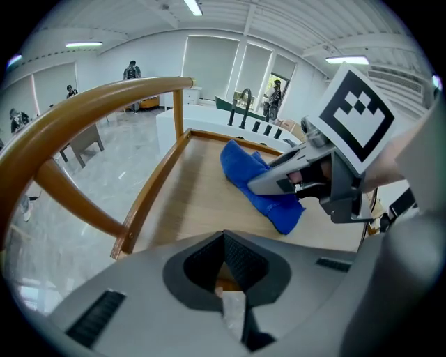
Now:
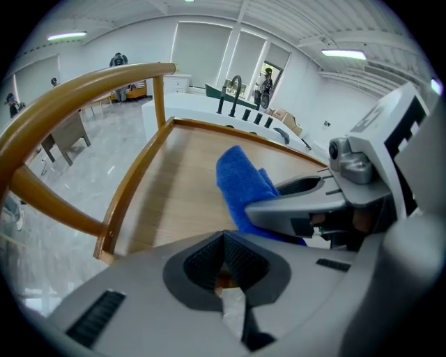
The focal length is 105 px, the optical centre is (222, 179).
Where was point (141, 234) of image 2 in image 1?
[161, 237]
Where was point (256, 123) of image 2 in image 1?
[266, 134]
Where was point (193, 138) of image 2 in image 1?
[209, 149]
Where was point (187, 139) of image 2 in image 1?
[204, 149]
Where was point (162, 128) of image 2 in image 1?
[180, 139]
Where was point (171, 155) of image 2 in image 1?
[190, 164]
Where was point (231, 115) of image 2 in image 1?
[242, 127]
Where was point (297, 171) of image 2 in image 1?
hidden
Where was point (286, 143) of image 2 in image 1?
hidden
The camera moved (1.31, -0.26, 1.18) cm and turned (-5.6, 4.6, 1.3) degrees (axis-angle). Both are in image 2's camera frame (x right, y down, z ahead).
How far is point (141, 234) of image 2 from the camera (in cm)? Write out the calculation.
Same point in image 1: (161, 237)
Lens distortion: too large to triangulate
Depth by eye ≈ 9.6 cm
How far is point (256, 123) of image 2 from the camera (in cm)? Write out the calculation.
Same point in image 1: (266, 134)
Lens distortion: too large to triangulate
Depth by eye ≈ 75.2 cm
